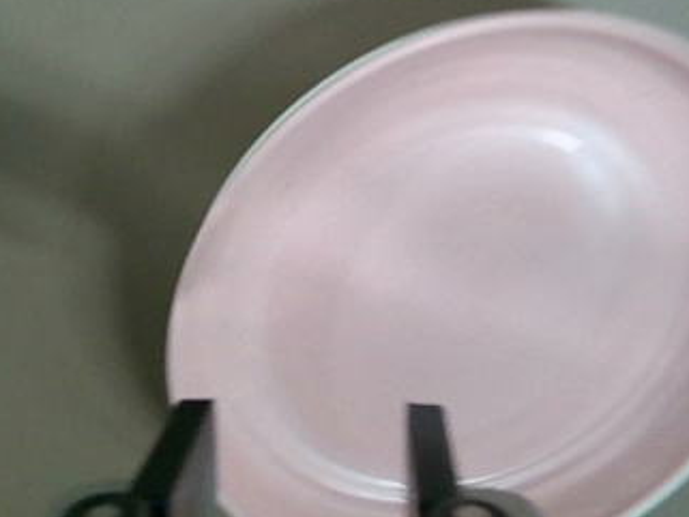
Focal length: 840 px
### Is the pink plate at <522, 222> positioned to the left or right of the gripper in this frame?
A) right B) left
A

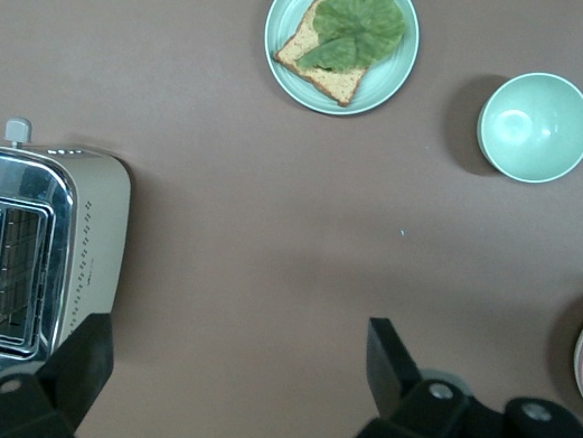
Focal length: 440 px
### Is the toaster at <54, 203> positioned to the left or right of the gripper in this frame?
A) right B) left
B

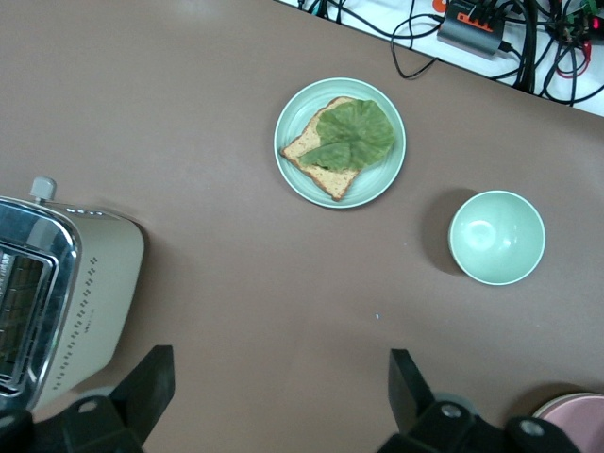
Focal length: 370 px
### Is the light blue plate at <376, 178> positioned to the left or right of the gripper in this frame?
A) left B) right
B

